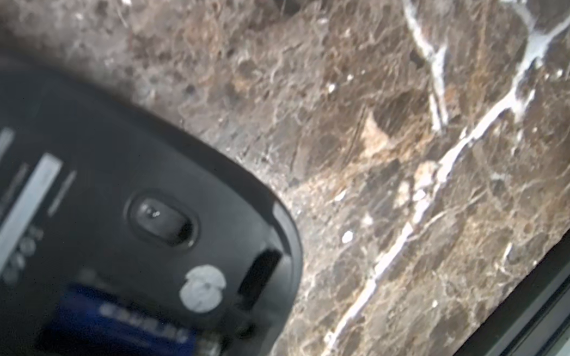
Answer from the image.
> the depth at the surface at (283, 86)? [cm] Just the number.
11.8
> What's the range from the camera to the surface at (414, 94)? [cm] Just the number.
15.3
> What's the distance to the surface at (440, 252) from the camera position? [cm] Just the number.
18.1
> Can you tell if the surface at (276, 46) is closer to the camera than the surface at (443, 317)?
Yes.
